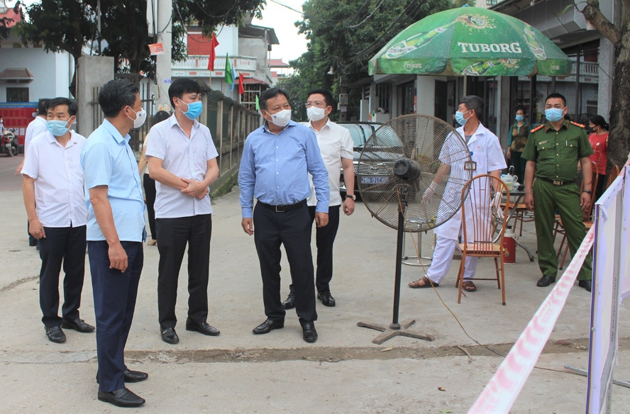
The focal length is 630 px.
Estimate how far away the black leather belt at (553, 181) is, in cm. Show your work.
Endpoints: (536, 178), (574, 182)
Actual size ≈ 36.1 cm
Size in pixels = √((574 − 536)² + (182 − 178)²) = 38 px
Distance from the camera = focal length × actual size ÷ size in pixels = 630 × 36.1 ÷ 38 = 598.5 cm
